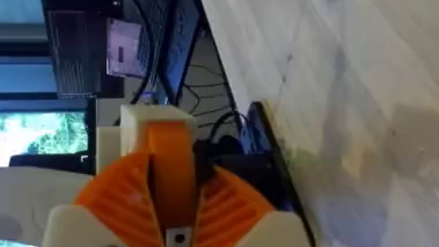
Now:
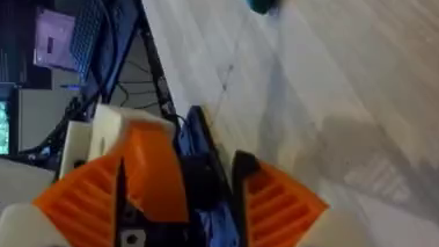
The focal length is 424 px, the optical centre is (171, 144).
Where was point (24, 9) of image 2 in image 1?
[96, 22]
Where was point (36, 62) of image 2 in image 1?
[109, 71]
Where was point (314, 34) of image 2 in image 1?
[376, 10]
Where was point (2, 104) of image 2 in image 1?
[83, 115]
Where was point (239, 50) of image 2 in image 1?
[297, 38]
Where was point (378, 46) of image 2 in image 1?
out of view
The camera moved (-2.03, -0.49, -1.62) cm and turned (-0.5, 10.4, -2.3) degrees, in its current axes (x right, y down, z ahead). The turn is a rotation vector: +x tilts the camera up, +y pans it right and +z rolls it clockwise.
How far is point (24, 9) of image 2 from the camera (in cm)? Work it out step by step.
Match in image 1: (96, 22)
Lens distortion: small
Corrected for the turn = (96, 22) rotated by (0.5, -10.4, 2.3) degrees = (18, 7)
Shift in x = 18 - 24 = -6 px, too small to triangulate
Depth ≈ 187.1 cm
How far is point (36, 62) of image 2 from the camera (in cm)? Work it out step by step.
Match in image 1: (109, 71)
Lens distortion: small
Corrected for the turn = (109, 71) rotated by (0.5, -10.4, 2.3) degrees = (30, 60)
Shift in x = 30 - 36 = -6 px, too small to triangulate
Depth ≈ 193.8 cm
